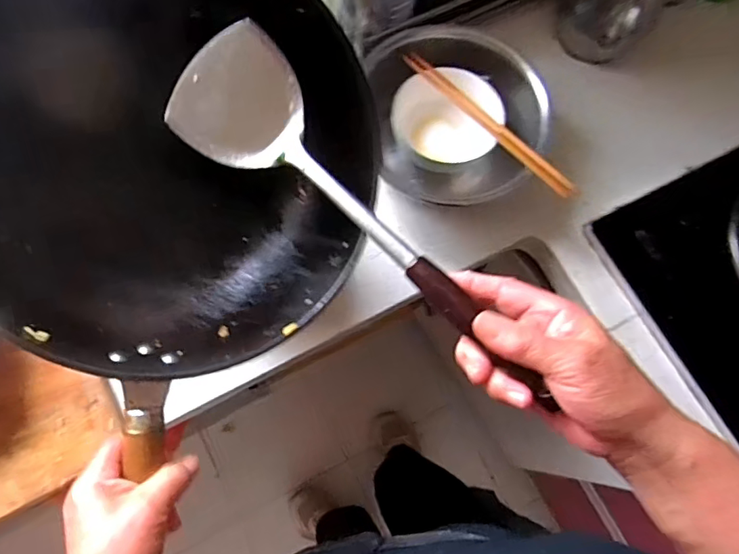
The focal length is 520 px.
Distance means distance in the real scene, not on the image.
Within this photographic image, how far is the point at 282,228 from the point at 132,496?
0.804 ft

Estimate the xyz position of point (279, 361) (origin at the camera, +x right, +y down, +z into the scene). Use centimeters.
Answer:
(-10.7, 9.9, 60.2)

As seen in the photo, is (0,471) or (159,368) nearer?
(159,368)

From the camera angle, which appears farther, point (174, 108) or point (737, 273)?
point (737, 273)

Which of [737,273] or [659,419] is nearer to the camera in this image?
[659,419]

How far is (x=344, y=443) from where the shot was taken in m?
1.359

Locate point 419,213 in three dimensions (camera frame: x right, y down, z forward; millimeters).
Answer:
(61, -80, 668)

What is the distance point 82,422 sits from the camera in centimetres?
53.5

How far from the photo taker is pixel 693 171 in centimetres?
67.9

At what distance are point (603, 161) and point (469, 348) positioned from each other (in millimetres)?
491

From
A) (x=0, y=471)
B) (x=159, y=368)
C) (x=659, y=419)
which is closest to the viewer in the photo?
(x=659, y=419)

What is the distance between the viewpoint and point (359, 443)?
1353 millimetres

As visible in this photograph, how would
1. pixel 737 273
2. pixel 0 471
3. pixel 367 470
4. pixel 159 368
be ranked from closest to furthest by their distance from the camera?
pixel 159 368
pixel 0 471
pixel 737 273
pixel 367 470

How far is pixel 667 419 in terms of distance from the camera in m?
0.298

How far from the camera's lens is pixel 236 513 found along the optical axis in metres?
1.281

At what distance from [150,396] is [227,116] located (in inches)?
8.44

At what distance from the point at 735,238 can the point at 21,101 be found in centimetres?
76.8

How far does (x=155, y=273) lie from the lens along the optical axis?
1.422 ft

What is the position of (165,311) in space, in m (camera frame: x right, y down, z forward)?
(-0.170, 0.029, 0.418)

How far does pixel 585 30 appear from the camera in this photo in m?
0.717

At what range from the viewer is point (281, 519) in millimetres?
1302

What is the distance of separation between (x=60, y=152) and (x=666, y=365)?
2.181 feet

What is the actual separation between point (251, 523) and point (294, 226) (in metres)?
1.080
